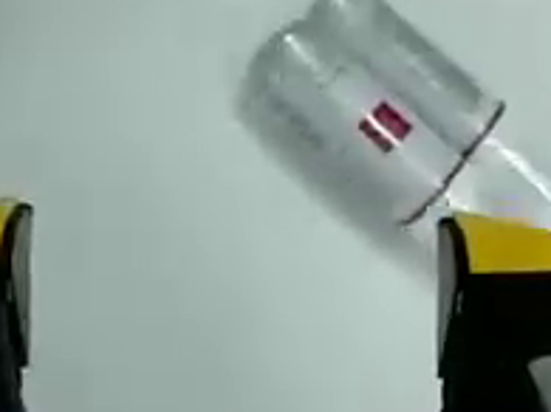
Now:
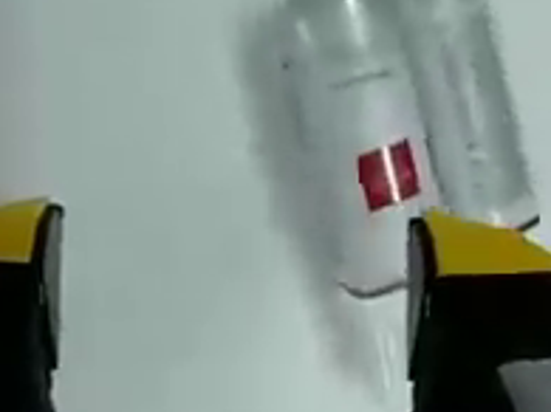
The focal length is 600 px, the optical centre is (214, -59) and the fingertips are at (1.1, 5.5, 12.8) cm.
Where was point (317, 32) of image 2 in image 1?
[284, 72]
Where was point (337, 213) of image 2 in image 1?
[366, 170]
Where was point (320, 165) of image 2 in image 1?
[336, 146]
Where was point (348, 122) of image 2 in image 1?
[338, 113]
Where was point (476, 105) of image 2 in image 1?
[415, 60]
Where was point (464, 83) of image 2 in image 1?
[398, 51]
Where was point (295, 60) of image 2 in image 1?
[280, 96]
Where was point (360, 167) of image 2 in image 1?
[364, 133]
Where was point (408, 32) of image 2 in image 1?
[342, 40]
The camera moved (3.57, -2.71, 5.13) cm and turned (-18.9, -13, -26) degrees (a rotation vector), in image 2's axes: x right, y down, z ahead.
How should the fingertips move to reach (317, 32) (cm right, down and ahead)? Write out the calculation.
In image 1: (284, 72)
Lens distortion: small
Without the rotation = (284, 72) rotated by (18.9, 13, 26) degrees = (399, -72)
Shift in y = -72 − 32 = -104 px
Pixels from centre = -72 − (-59) = -13 px
Depth = (focal length × move down − pixels from centre × move ahead) ÷ shift = (600 × (-2.71) − (-13) × 5.13) ÷ (-104) = (-1626 − (-66.69)) ÷ (-104) = -1559.31 ÷ (-104) = 15.0 cm
Right of the camera = (x − centre x) × depth ÷ focal length = (317 − 214) × 15.0 ÷ 600 = 2.6 cm
Down from the camera = (y − centre y) × depth ÷ focal length = (32 − (-59)) × 15.0 ÷ 600 = 2.3 cm
Offset = (right, down, depth) − fingertips = (2.6, 2.3, 15.0) − (1.1, 5.5, 12.8) = (1.5, -3.2, 2.2) cm
If I closed now, would that point be between the fingertips? no
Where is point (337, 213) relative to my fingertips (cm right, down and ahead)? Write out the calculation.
In image 1: (366, 170)
Lens distortion: noticeable, but triangulation still works here
Without the rotation = (366, 170) rotated by (18.9, 13, 26) degrees = (424, 47)
Shift in y = 47 − 213 = -166 px
Pixels from centre = 47 − (-59) = 106 px
Depth = (focal length × move down − pixels from centre × move ahead) ÷ shift = (600 × (-2.71) − 106 × 5.13) ÷ (-166) = (-1626 − 543.78) ÷ (-166) = -2169.78 ÷ (-166) = 13.1 cm
Right of the camera ≈ 2.9 cm
Down from the camera ≈ 6.5 cm
Offset = (right, down, depth) − fingertips = (2.9, 6.5, 13.1) − (1.1, 5.5, 12.8) = (1.8, 1.0, 0.3) cm
If I closed now, would that point be between the fingertips? yes
